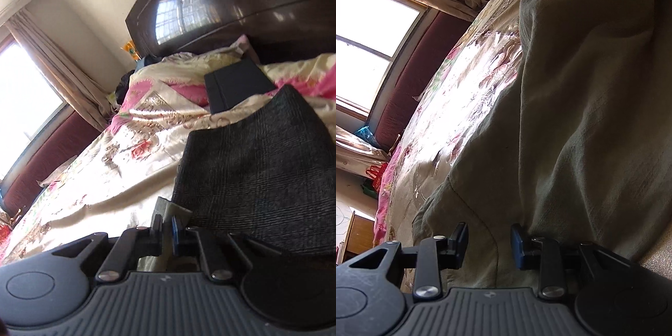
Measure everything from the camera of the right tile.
**Question:** Which is farther out, pixel x=535, y=259 or pixel x=430, y=34? Reply in plain English.
**Answer:** Pixel x=430, y=34 is further.

**Question:** Which is farther out, pixel x=648, y=239 or pixel x=374, y=191? Reply in plain English.
**Answer:** Pixel x=374, y=191 is further.

**Question:** Which is farther out, pixel x=381, y=65 or pixel x=398, y=189? Reply in plain English.
**Answer:** Pixel x=381, y=65 is further.

